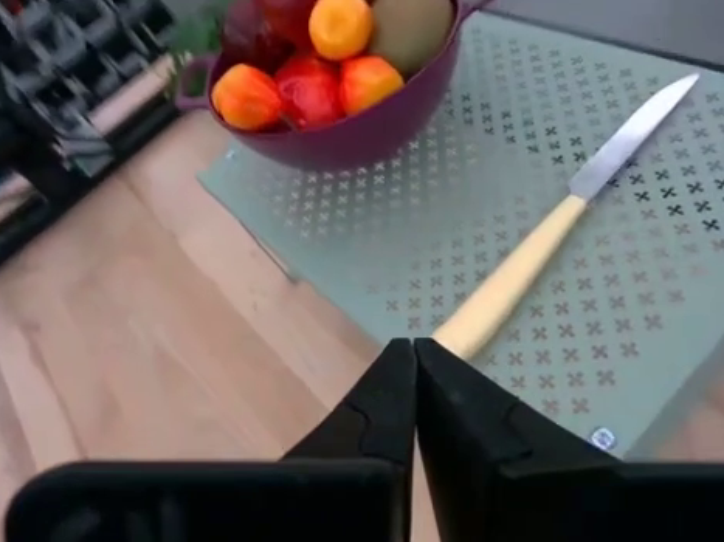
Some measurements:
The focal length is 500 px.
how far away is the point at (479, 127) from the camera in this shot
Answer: 0.31 metres, roughly.
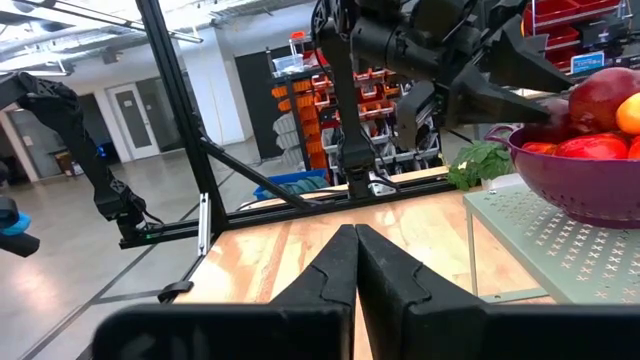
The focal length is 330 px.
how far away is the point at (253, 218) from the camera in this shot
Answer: 0.81 metres, roughly.
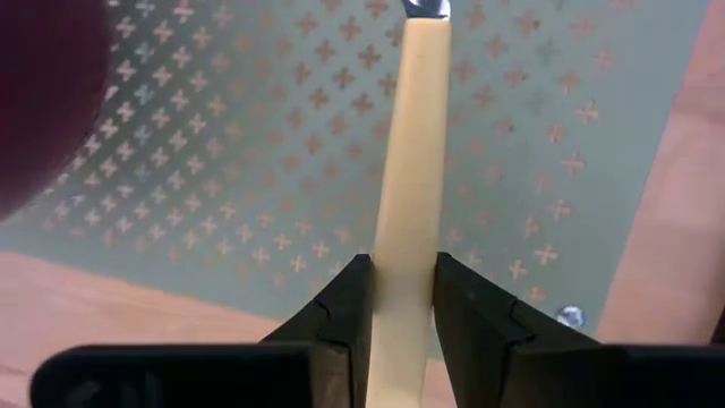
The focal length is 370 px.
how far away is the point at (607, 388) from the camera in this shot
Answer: 0.04 metres, roughly.
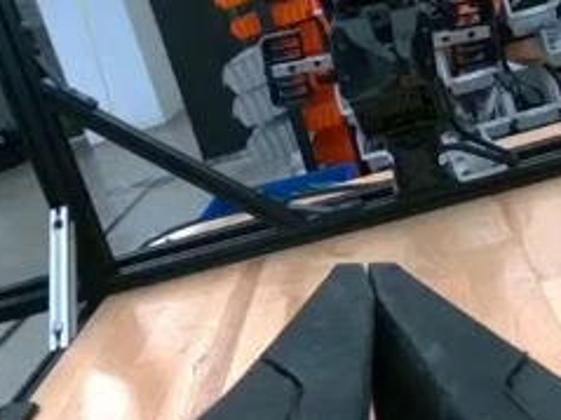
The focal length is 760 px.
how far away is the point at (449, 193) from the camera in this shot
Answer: 0.75 metres, roughly.
